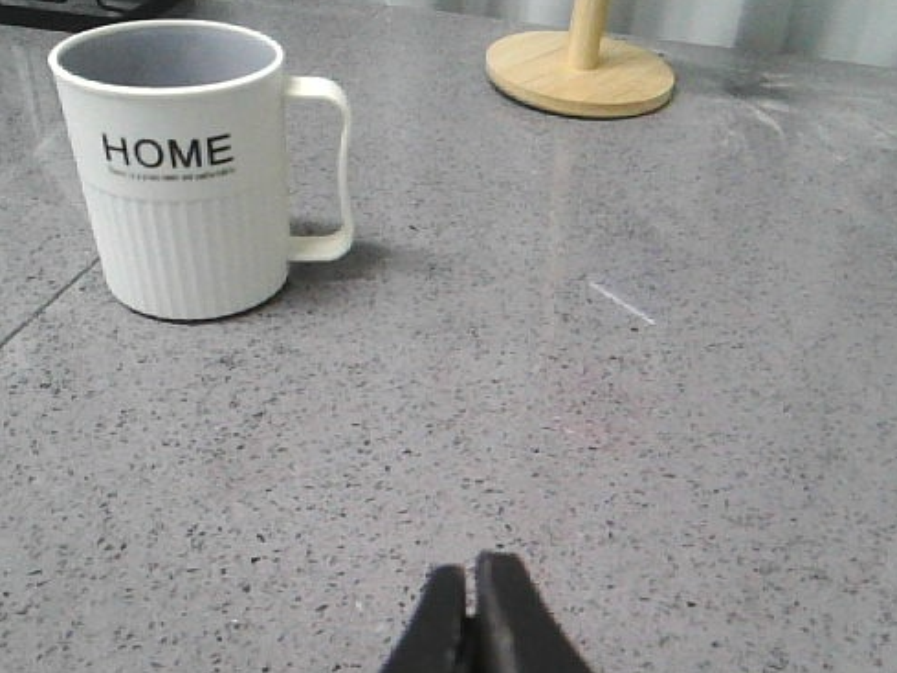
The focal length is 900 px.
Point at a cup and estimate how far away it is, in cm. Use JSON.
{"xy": [175, 103], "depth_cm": 30.6}
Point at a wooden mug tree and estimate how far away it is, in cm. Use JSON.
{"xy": [578, 72], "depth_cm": 59.6}
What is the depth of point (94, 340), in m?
0.350
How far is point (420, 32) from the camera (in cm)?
68.3
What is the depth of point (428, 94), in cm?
58.3
